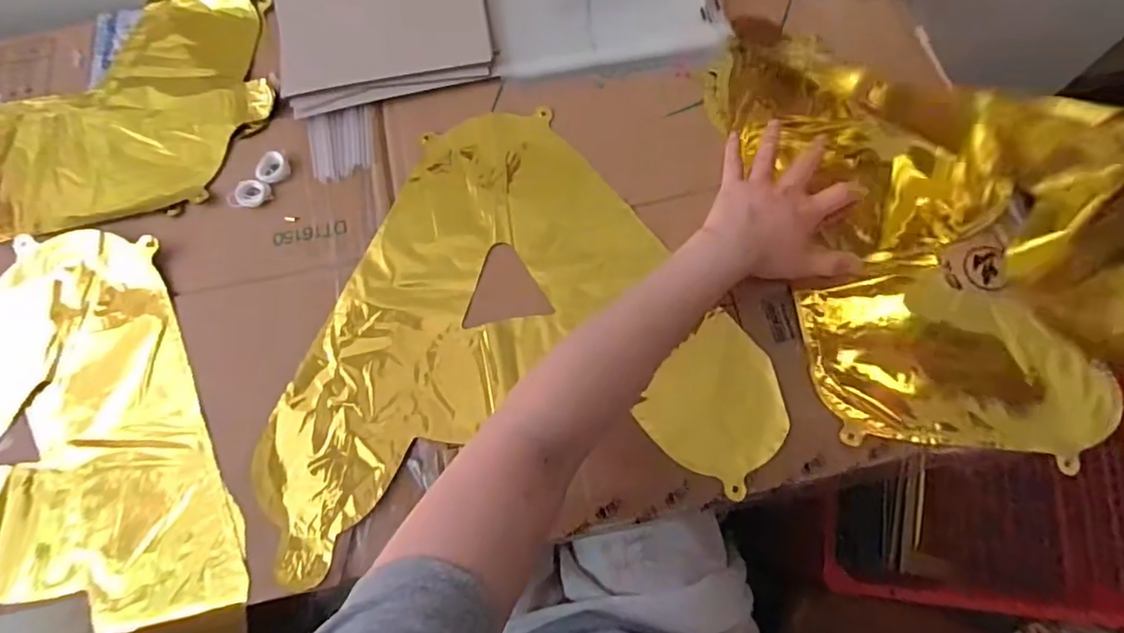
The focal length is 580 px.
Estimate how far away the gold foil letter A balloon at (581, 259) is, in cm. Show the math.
Endpoints: (251, 472), (772, 364)
Physical size ≈ 42.7 cm
Size in pixels = √((772 - 251)² + (472 - 364)²) = 532 px
Depth = focal length × physical size / size in pixels = 580 × 42.7 / 532 = 46.6 cm
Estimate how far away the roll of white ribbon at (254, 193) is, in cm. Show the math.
Endpoints: (232, 193), (271, 193)
Physical size ≈ 3.4 cm
Size in pixels = 271 - 232 = 39 px
Depth = focal length × physical size / size in pixels = 580 × 3.4 / 39 = 50.6 cm
